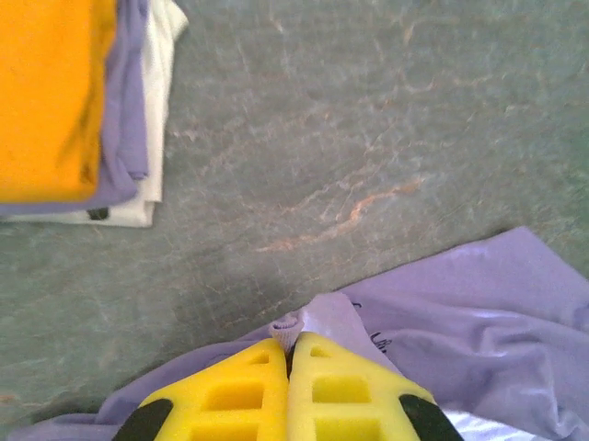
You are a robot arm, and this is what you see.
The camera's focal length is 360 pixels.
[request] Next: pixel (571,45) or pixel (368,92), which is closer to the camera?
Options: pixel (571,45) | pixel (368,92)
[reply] pixel (368,92)
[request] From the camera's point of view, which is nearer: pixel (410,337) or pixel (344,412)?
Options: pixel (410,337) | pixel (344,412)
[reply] pixel (344,412)
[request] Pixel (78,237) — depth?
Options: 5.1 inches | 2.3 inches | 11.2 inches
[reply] 11.2 inches
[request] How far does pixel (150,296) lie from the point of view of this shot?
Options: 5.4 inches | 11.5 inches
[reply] 11.5 inches
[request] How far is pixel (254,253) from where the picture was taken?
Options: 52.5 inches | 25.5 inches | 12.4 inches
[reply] 12.4 inches
